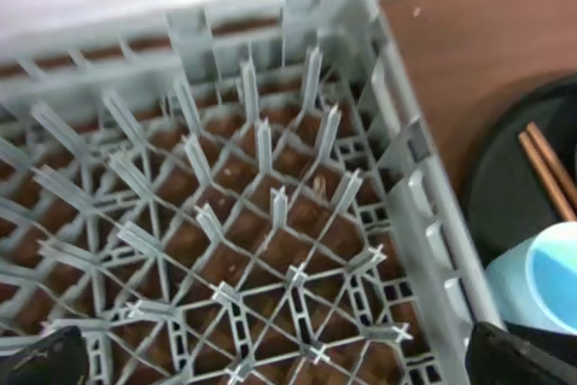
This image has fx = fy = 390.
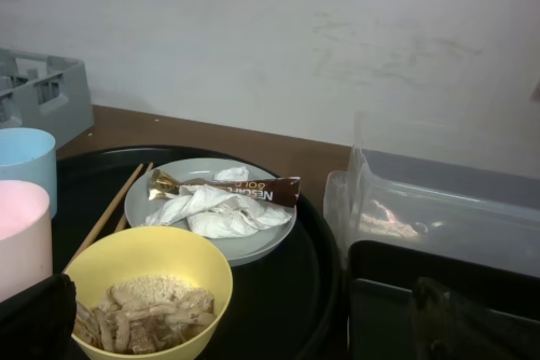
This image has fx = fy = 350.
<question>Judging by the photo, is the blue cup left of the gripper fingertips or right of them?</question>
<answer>left</answer>
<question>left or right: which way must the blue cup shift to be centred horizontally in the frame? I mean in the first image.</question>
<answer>left</answer>
